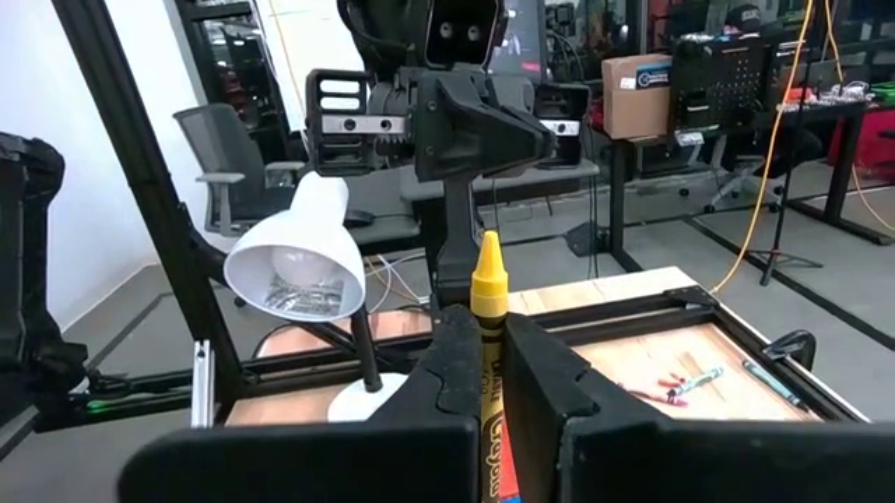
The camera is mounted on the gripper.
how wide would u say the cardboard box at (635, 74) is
about 292 millimeters
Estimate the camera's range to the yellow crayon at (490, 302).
about 100 millimeters
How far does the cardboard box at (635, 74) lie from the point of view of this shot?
about 2125 millimeters
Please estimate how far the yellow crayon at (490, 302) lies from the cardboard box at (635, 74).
about 2349 millimeters
